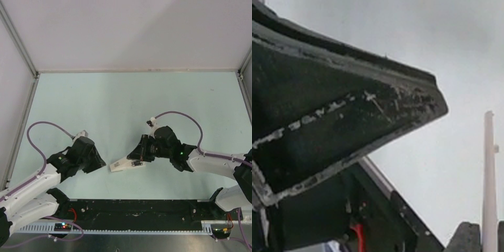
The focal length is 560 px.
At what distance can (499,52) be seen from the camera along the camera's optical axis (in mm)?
288

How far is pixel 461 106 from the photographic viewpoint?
32.5 centimetres

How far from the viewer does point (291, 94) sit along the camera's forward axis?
0.758 feet

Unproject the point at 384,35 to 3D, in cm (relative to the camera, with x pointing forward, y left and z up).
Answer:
(40.0, -0.7, 6.2)

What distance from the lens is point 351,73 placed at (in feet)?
0.761

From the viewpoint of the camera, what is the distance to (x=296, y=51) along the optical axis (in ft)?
0.743

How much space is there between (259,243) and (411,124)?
0.208 metres

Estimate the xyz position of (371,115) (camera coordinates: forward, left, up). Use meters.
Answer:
(0.239, 0.002, 0.004)

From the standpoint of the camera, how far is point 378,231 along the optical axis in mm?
426

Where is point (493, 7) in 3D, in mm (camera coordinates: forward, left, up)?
(290, -60, 61)

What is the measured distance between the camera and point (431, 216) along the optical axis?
1.215 feet

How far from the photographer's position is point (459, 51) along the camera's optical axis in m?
0.321

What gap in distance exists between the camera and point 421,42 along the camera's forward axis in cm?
35.8
